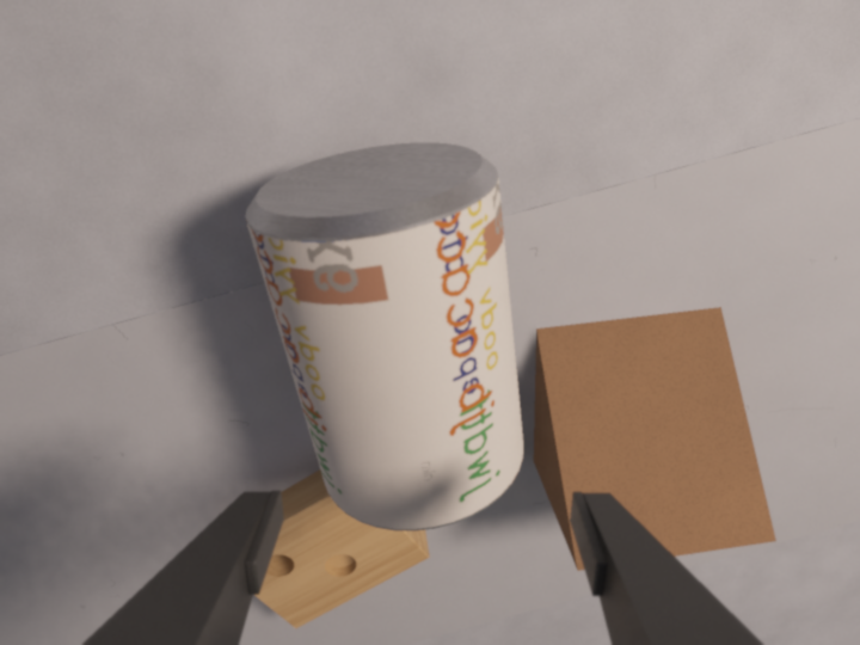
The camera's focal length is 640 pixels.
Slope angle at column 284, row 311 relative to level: 56 degrees
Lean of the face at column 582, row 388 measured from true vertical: 49 degrees
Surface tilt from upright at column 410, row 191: 0 degrees
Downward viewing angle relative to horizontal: 61 degrees
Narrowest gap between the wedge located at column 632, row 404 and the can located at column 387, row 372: 2 cm
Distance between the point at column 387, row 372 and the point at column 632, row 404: 13 cm
